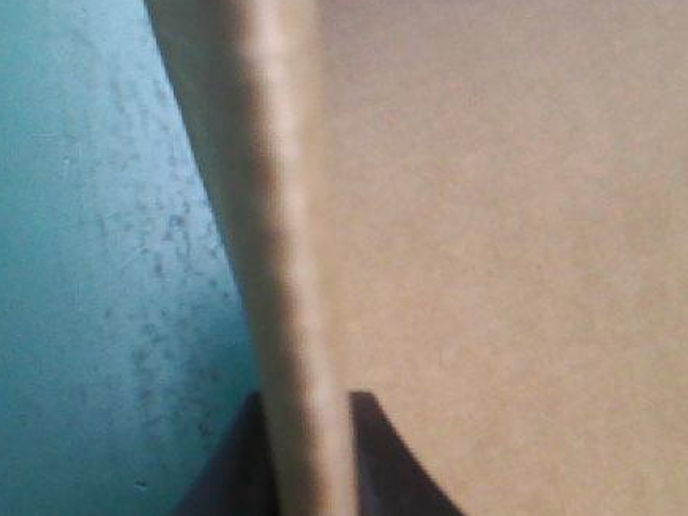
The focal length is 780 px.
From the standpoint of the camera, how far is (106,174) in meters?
0.291

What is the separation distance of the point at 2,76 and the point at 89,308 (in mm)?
98

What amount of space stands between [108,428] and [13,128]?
0.118 metres

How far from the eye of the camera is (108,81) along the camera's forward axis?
30.2 cm

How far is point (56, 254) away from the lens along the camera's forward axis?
0.280 m

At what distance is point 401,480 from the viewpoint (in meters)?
0.090

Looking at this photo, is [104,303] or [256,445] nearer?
[256,445]

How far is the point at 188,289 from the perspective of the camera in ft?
0.937

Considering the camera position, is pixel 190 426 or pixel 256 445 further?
pixel 190 426

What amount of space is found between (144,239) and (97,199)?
0.92 inches

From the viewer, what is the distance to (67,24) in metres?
0.305

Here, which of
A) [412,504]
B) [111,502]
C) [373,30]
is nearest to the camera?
[412,504]

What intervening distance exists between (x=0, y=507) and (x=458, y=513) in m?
0.219

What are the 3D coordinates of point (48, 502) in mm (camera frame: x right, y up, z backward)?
(-98, -81, -257)

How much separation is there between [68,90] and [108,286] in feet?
0.263

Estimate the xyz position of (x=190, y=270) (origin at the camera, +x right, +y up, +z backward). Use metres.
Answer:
(-0.057, -0.005, -0.288)

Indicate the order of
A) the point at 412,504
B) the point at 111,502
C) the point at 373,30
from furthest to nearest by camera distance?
the point at 111,502
the point at 373,30
the point at 412,504

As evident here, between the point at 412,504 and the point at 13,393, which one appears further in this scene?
the point at 13,393

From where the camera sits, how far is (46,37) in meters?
0.302

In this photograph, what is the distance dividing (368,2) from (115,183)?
0.148 meters

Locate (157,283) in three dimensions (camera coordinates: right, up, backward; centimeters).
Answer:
(-6.9, -0.9, -28.4)

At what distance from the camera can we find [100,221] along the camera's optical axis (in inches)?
11.26

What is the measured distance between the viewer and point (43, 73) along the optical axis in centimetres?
29.8
